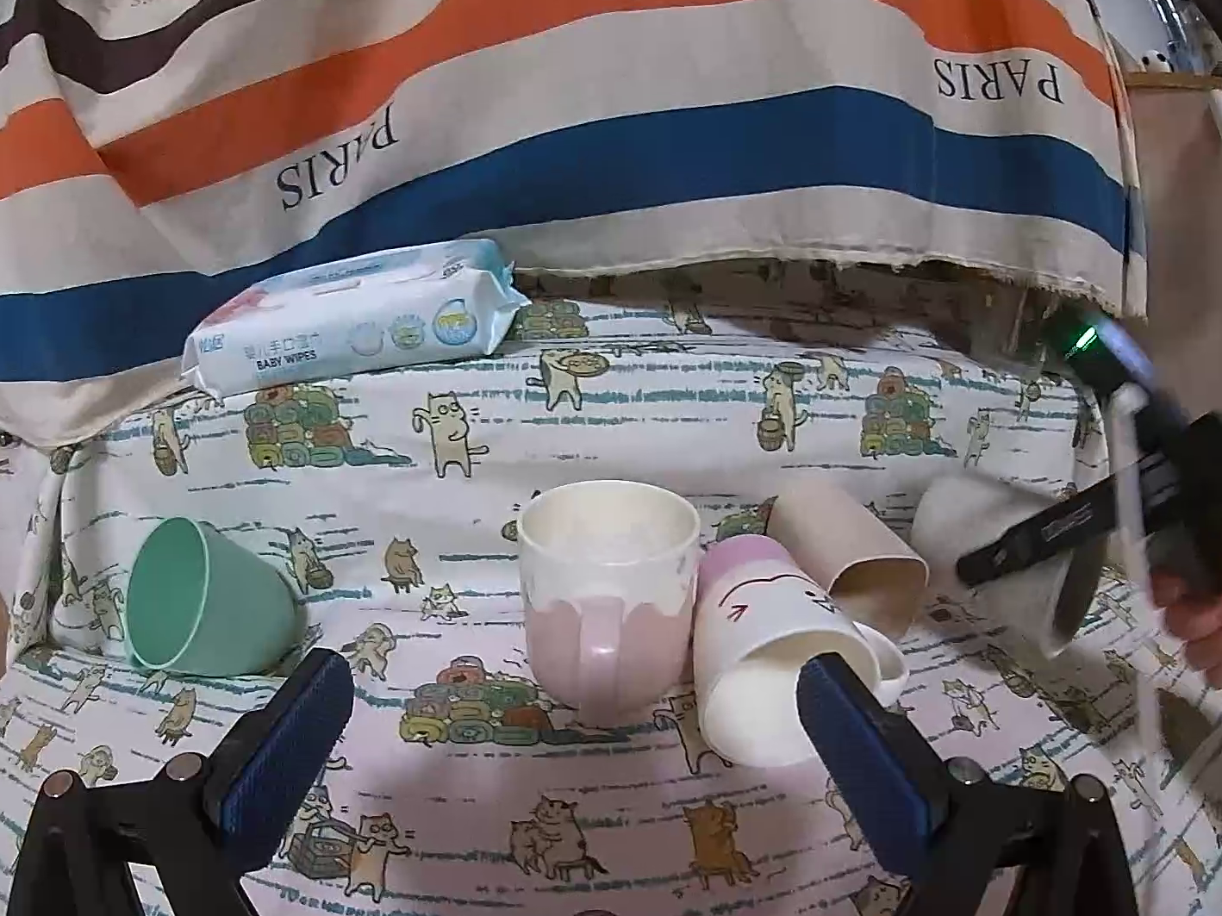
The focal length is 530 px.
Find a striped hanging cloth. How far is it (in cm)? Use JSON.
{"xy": [575, 98], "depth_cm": 26.1}
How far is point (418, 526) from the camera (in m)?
0.313
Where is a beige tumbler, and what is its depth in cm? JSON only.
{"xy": [851, 555], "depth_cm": 24.6}
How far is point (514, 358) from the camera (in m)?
0.291
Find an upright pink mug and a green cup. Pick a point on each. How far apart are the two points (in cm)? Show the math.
Upright pink mug: at (609, 598), depth ≈ 20.6 cm
Green cup: at (204, 598), depth ≈ 22.3 cm
Difference in the image plane ≈ 20.5 cm
Depth difference = 22.3 - 20.6 = 1.7 cm
Straight-line distance = √(difference in the image plane² + depth difference²) = √(20.5² + 1.7²) = 20.6 cm
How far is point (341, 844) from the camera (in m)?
0.169
